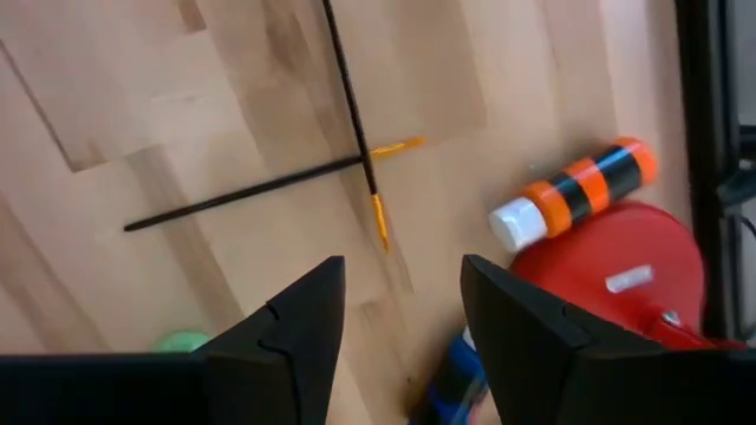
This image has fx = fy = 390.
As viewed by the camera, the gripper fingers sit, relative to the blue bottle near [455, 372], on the left.
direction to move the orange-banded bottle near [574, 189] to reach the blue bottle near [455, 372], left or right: left
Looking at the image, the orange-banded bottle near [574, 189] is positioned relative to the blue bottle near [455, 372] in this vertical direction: up.
